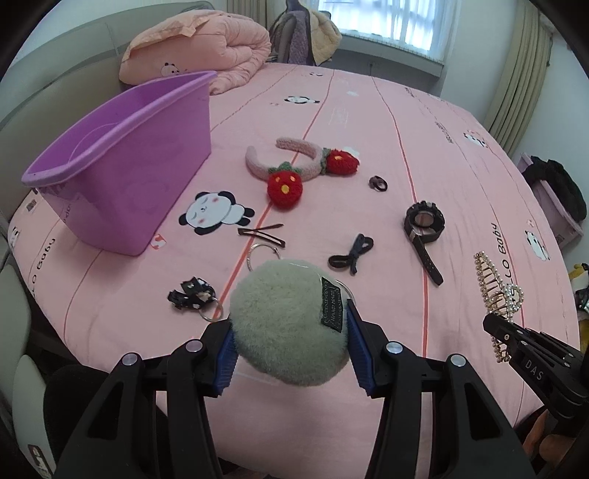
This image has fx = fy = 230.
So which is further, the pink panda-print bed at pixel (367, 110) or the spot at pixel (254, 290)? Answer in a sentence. Of the pink panda-print bed at pixel (367, 110) and the spot at pixel (254, 290), the more distant from the viewpoint is the pink panda-print bed at pixel (367, 110).
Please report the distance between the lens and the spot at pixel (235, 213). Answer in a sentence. The spot at pixel (235, 213) is at a depth of 33.5 cm.
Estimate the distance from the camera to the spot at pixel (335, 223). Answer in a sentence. In camera coordinates, the spot at pixel (335, 223) has a depth of 33.3 cm.
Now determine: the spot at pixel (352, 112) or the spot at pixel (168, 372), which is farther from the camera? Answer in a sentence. When the spot at pixel (352, 112) and the spot at pixel (168, 372) are compared by camera distance, the farther is the spot at pixel (352, 112).
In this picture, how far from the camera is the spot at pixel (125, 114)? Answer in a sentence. The distance between the lens and the spot at pixel (125, 114) is 34.1 cm.
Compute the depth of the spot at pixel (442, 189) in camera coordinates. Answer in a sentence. The range from the camera to the spot at pixel (442, 189) is 41.4 cm.
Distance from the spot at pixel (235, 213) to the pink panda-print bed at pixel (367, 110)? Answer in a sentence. Measured point to point, the pink panda-print bed at pixel (367, 110) and the spot at pixel (235, 213) are 64.8 cm apart.
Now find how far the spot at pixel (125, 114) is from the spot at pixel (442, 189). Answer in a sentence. The distance of the spot at pixel (442, 189) from the spot at pixel (125, 114) is about 74.2 cm.
